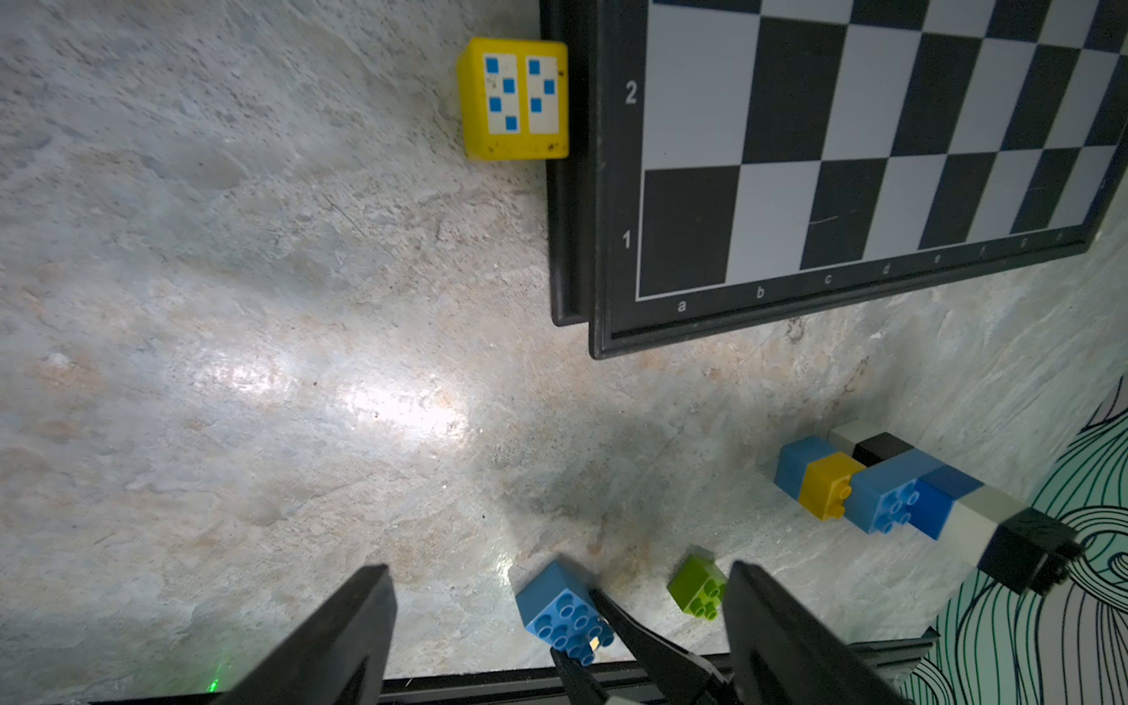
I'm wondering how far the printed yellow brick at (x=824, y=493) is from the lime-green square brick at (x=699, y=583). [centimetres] 10.0 centimetres
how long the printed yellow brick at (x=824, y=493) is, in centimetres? 4.4 centimetres
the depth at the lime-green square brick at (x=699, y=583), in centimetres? 27.3 centimetres
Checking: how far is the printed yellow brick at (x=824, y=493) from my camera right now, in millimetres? 258 millimetres
